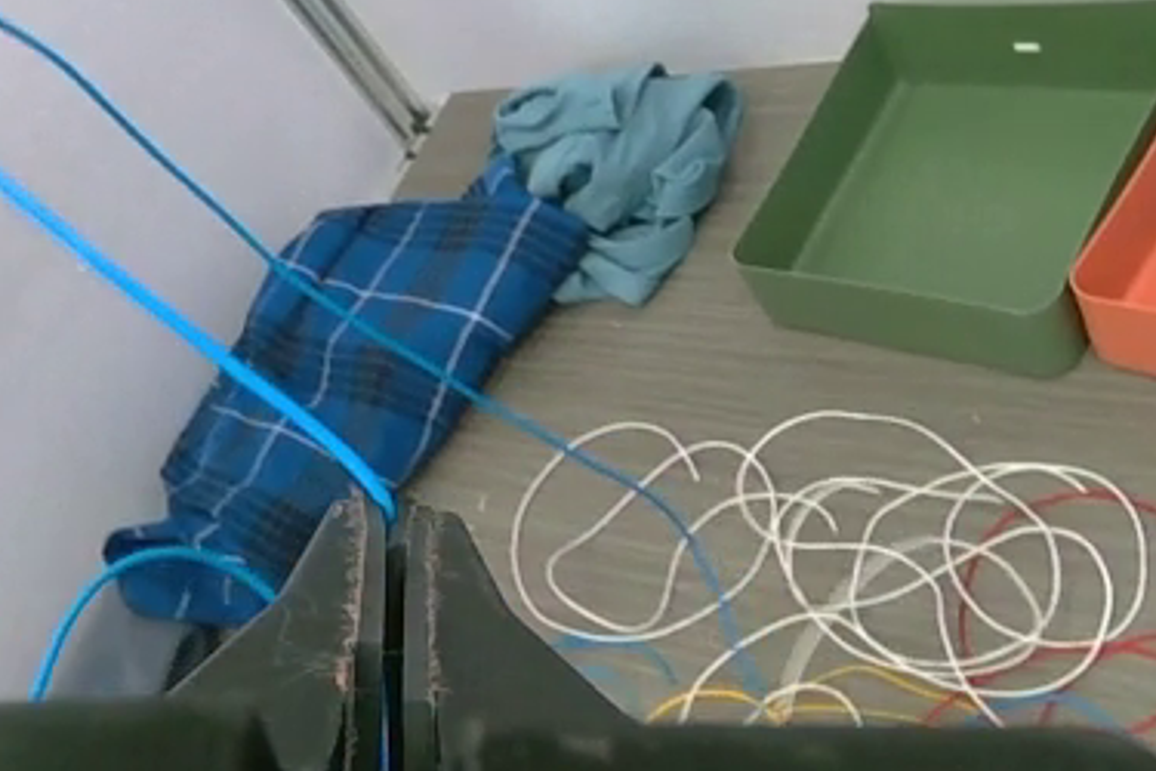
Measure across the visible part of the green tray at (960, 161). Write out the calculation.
Real size ~ 20.8 cm
Opposite edges: (890, 346), (1024, 8)
Size in pixels = sqrt((1024 - 890)**2 + (346 - 8)**2) = 364 px
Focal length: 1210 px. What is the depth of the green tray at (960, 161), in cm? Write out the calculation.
Depth = focal length * real size / size in pixels = 1210 * 20.8 / 364 = 69.1 cm
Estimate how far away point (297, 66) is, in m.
1.011
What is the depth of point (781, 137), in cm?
79.8
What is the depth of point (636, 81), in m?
0.802
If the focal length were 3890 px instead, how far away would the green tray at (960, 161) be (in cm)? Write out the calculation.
Depth = focal length * real size / size in pixels = 3890 * 20.8 / 364 = 222.3 cm
